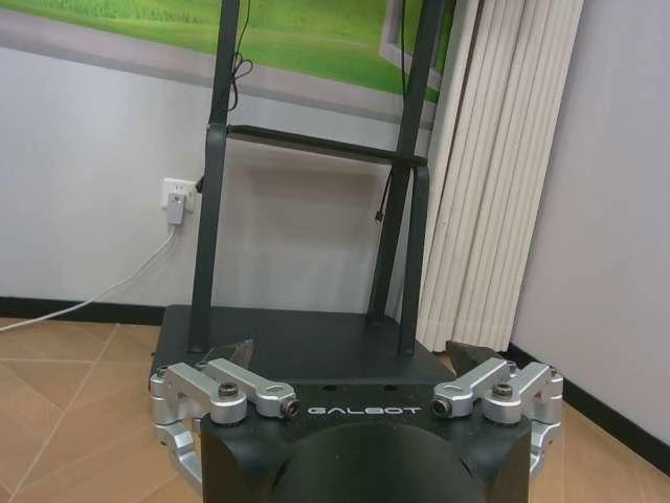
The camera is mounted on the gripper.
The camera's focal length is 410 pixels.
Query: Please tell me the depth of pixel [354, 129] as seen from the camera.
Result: approx. 122.6 cm
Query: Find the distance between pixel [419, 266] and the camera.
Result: approx. 106.2 cm
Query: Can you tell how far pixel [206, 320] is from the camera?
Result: approx. 91.1 cm
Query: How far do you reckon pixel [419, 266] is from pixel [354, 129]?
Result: approx. 46.5 cm
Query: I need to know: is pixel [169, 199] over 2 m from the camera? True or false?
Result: false
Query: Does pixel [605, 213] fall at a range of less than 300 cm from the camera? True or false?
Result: true
